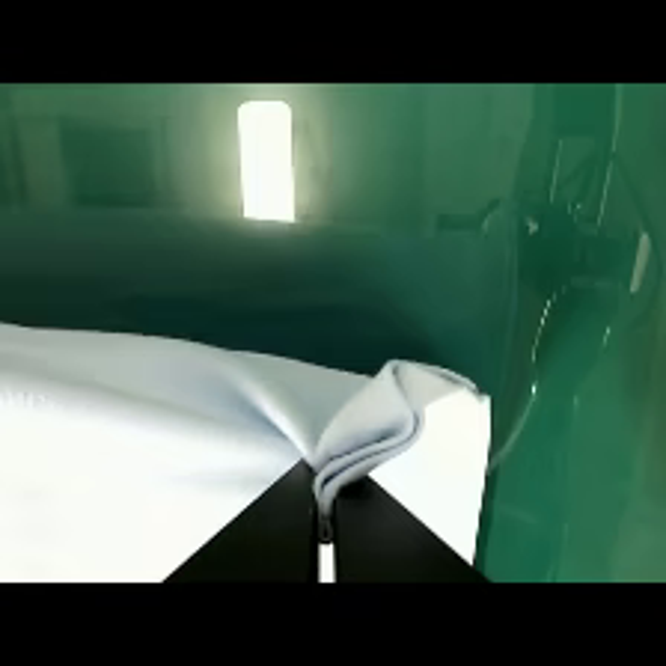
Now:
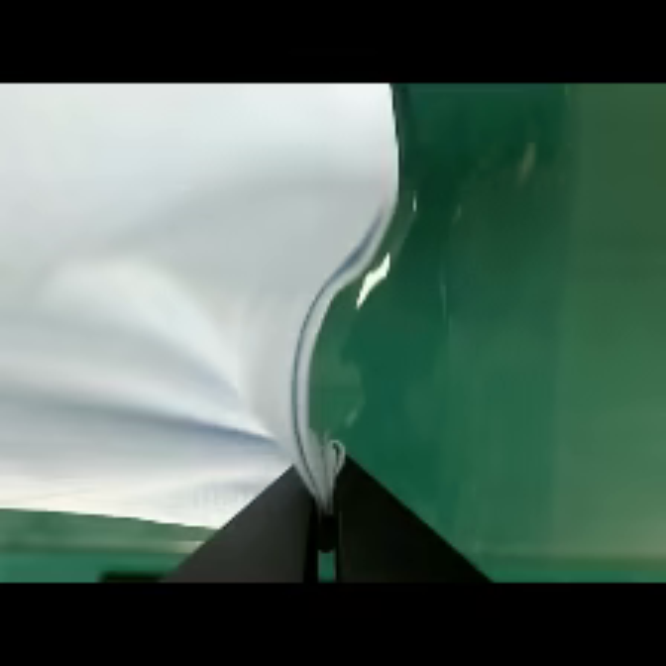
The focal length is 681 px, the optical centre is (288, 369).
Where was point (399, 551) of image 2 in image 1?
on the gripper
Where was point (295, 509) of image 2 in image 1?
on the gripper
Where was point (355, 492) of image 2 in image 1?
on the gripper
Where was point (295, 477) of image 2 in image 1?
on the gripper
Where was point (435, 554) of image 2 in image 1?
on the gripper
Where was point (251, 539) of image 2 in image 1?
on the gripper
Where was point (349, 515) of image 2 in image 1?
on the gripper
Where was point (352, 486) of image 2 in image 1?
on the gripper
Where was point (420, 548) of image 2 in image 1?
on the gripper
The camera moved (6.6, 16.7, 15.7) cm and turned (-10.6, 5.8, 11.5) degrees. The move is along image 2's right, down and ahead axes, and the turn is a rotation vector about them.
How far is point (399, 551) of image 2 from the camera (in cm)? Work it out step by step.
Match in image 1: it moves with the camera, so can't triangulate
Depth ≈ 11.2 cm
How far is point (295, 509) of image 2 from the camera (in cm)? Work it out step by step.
Match in image 1: it moves with the camera, so can't triangulate
Depth ≈ 13.1 cm
